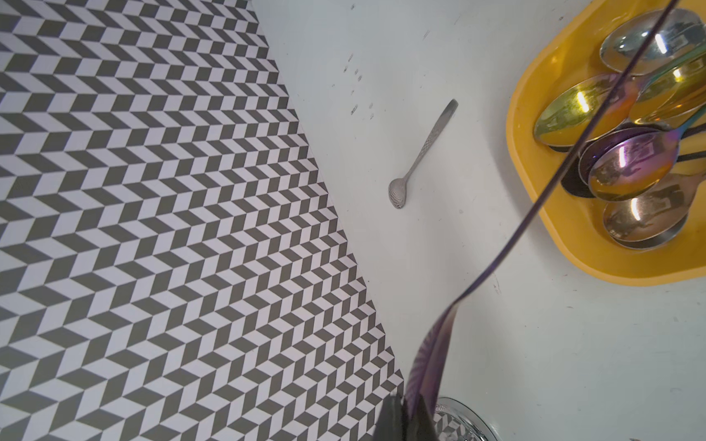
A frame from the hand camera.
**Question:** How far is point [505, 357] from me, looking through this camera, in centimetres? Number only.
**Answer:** 33.9

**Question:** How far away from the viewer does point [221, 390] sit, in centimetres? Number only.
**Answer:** 40.9

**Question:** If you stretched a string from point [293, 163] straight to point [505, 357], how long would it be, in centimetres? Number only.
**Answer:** 47.5

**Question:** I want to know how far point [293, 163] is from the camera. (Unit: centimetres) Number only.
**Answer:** 56.6

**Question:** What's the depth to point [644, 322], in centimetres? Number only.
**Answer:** 21.1

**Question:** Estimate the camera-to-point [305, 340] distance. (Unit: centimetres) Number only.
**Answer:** 48.0

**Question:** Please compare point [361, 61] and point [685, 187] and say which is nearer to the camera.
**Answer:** point [685, 187]

